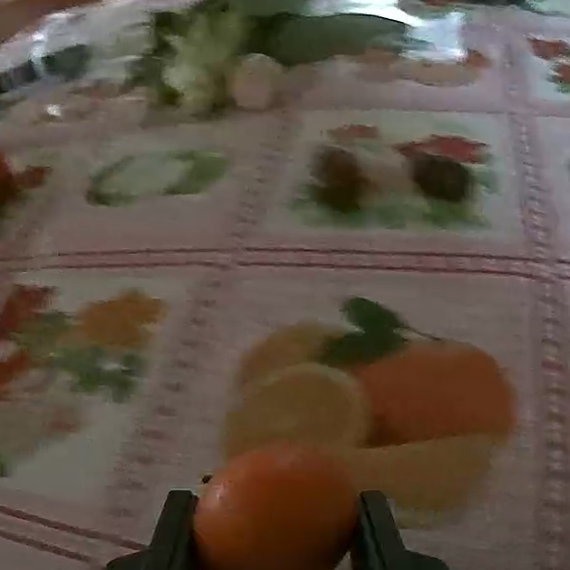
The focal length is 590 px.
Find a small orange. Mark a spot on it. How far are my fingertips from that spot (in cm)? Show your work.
Where the fingertips would meet: pixel (273, 518), depth: about 12.9 cm
Small orange: pixel (275, 514), depth: about 10.0 cm
Forward = object depth - fingertip depth = 10.0 - 12.9 = -2.9 cm
Right of the fingertips: about 0.0 cm
Down from the fingertips: about -0.9 cm
Distance = sqrt(forward^2 + right^2 + down^2) = sqrt((-2.9)^2 + 0.0^2 + (-0.9)^2) = 3.0 cm
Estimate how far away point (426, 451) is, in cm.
15.8
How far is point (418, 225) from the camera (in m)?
0.217
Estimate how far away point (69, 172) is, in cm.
31.2
